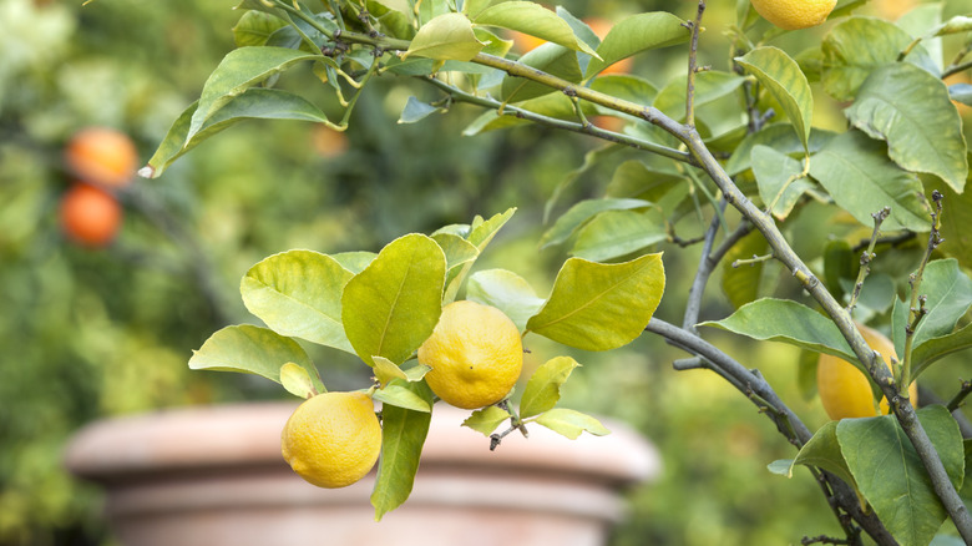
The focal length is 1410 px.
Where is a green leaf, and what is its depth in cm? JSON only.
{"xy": [228, 117], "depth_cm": 81.9}
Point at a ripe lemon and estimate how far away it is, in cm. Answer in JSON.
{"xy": [472, 355], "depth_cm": 75.7}
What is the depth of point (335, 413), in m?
0.757
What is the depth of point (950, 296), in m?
0.836
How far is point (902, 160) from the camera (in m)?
0.875
